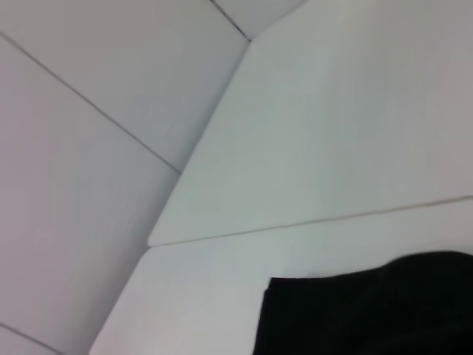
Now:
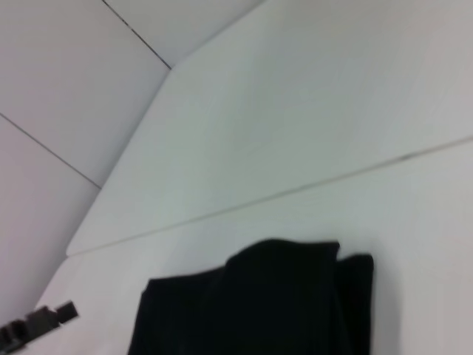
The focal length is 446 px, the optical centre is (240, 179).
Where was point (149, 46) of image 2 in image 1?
[228, 15]
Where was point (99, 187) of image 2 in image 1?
[178, 172]
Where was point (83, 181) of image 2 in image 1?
[161, 165]
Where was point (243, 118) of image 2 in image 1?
[359, 98]
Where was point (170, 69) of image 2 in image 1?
[249, 41]
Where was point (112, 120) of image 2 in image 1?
[190, 98]
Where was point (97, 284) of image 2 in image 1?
[189, 285]
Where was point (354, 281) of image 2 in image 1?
out of view
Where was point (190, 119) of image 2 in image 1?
[283, 98]
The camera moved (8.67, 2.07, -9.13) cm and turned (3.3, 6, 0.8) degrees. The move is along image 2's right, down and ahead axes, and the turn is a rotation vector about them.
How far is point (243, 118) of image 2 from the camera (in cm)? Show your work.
Match in image 1: (359, 98)
Lens distortion: small
With the camera's turn undone = (359, 98) rotated by (-3.3, -6, -0.8) degrees = (308, 124)
Disparity in x = 308 - 243 = 65 px
Pixels from centre = 308 - 240 = 68 px
Depth = (focal length * move right - pixels from centre * move ahead) / disparity = (446 * 8.67 - 68 * (-9.13)) / 65 = (3866.82 - (-620.84)) / 65 = 4487.66 / 65 = 69.0 cm
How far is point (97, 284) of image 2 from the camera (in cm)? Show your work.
Match in image 1: (189, 285)
Lens distortion: small
With the camera's turn undone = (189, 285) rotated by (-3.3, -6, -0.8) degrees = (141, 316)
Disparity in x = 141 - 97 = 44 px
Pixels from centre = 141 - 240 = -99 px
Depth = (focal length * move right - pixels from centre * move ahead) / disparity = (446 * 8.67 - (-99) * (-9.13)) / 44 = (3866.82 - 903.87) / 44 = 2962.95 / 44 = 67.3 cm
